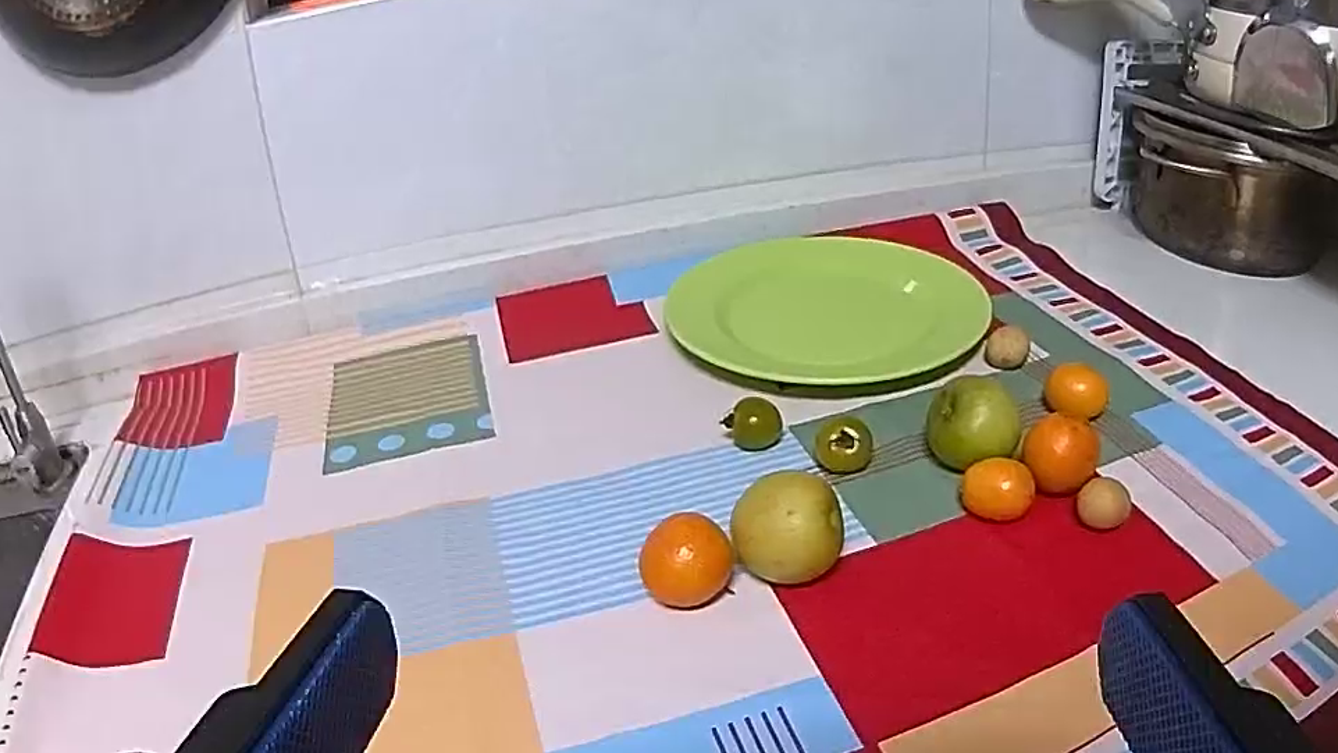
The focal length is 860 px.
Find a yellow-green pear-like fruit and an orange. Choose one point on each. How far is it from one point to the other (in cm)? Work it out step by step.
Yellow-green pear-like fruit: pixel (786, 526), depth ~ 34.9 cm
Orange: pixel (684, 558), depth ~ 34.5 cm
Difference in the image plane ~ 4.4 cm
Depth difference = 34.9 - 34.5 = 0.4 cm
Straight-line distance = sqrt(difference in the image plane**2 + depth difference**2) = sqrt(4.4**2 + 0.4**2) = 4.4 cm
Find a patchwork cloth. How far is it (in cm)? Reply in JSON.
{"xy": [619, 663], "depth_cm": 33.1}
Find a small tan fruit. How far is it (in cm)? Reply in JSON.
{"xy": [1102, 503], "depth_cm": 37.6}
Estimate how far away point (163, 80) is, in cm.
47.4
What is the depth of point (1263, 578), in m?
0.341
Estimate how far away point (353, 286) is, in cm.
58.4
